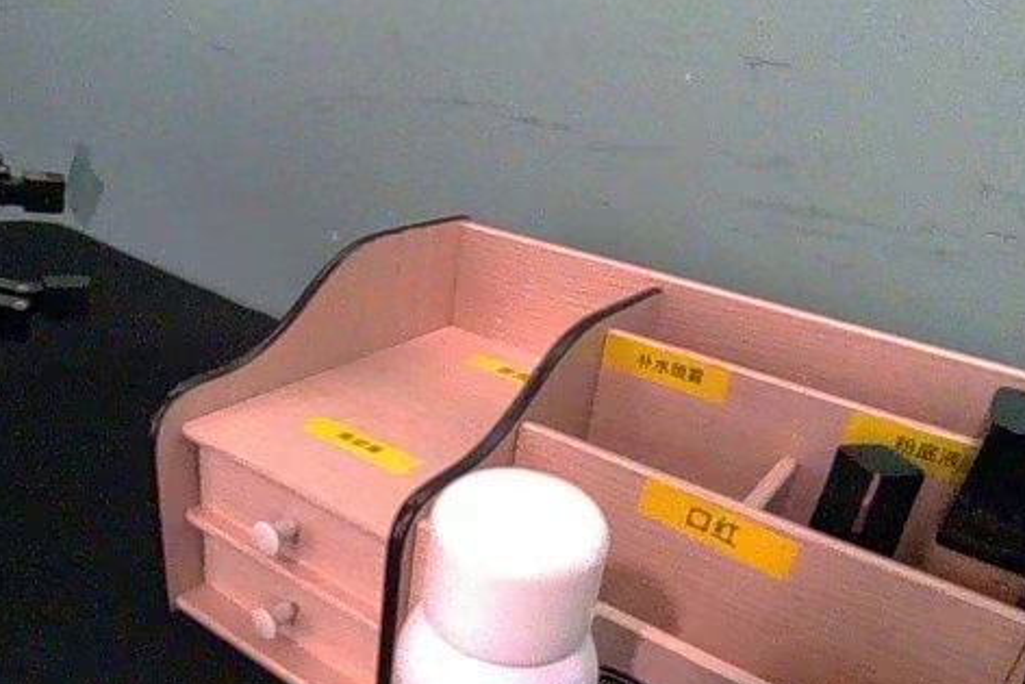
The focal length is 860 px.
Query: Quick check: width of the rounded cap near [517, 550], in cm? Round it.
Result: 3
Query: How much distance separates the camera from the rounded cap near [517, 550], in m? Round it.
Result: 0.16
